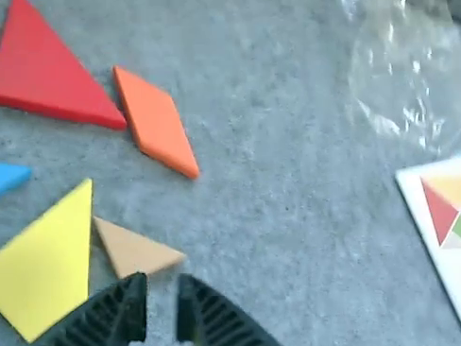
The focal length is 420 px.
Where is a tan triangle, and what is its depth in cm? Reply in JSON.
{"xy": [133, 252], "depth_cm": 19.4}
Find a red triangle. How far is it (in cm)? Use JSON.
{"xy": [37, 77], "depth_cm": 21.2}
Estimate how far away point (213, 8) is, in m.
0.269
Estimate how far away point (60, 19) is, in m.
0.238
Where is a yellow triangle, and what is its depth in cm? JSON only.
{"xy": [35, 280], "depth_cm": 18.2}
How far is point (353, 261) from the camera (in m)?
0.233
